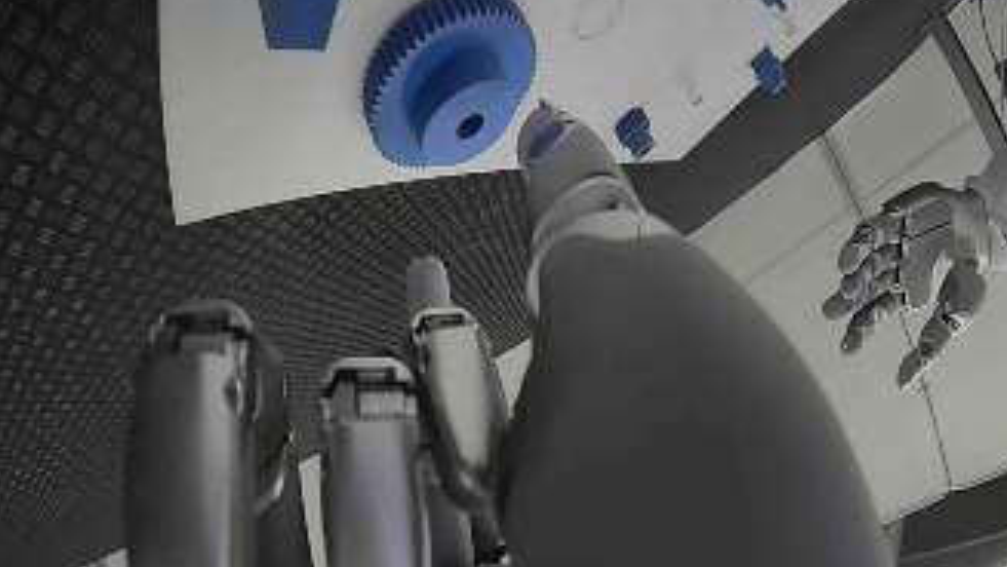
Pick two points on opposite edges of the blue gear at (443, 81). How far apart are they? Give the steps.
Actual span: about 5.7 cm
Opposite edges: (378, 147), (515, 10)
Span in the image = sqrt((515 - 378)^2 + (147 - 10)^2) = 194 px
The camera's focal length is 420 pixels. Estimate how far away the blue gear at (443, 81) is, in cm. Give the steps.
Depth = focal length * actual span / span in the image = 420 * 5.7 / 194 = 12.3 cm
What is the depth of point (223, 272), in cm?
14.6
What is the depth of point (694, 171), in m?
0.491
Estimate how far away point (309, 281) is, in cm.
20.1
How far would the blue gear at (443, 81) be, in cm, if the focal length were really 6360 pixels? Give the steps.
Depth = focal length * actual span / span in the image = 6360 * 5.7 / 194 = 186.9 cm
